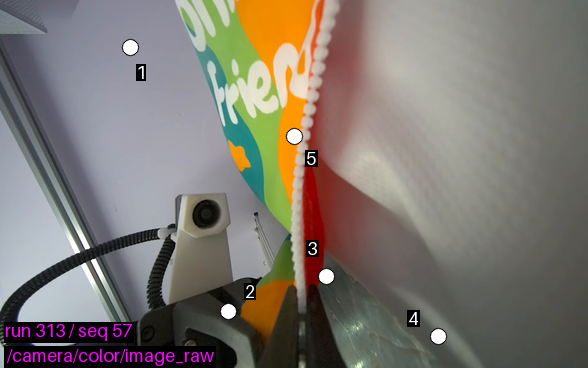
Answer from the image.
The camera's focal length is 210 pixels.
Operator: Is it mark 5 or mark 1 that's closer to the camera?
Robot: mark 5
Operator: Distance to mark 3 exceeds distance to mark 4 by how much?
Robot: about 9.9 cm
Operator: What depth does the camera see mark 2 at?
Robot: about 12.2 cm
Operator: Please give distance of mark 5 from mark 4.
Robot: about 8.4 cm
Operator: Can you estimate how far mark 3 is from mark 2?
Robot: about 8.0 cm
